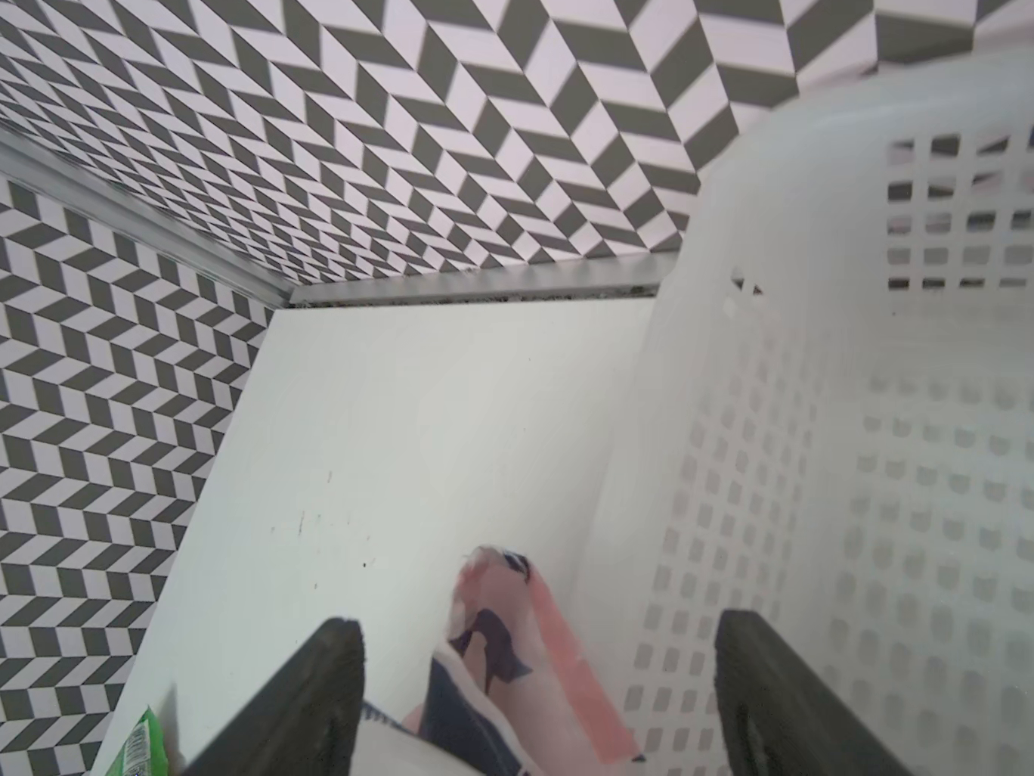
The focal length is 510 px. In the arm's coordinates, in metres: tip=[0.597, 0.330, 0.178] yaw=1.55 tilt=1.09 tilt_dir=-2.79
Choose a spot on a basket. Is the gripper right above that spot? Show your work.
Basket: at (921, 419)
Spot straight below the gripper: (707, 631)
Gap right in the image ~ 0.092 m
Gap up in the image ~ 0.066 m
Image right, in the arm's axes = (cos(yaw), sin(yaw)) = (cos(1.55), sin(1.55)) = (0.021, 1.000)
Image up, in the arm's axes = (-sin(yaw), cos(yaw)) = (-1.000, 0.021)
Move = gap right * image right + gap up * image up = 0.092 * (0.021, 1.000) + 0.066 * (-1.000, 0.021) = (-0.064, 0.093) m
Goal = tip + move = (0.597, 0.330) + (-0.064, 0.093) = (0.533, 0.423) m
Distance to move = sqrt((-0.064)**2 + 0.093**2) = 0.113 m
Lined up (within 0.02 m)? 0.113 >= 0.02, so no
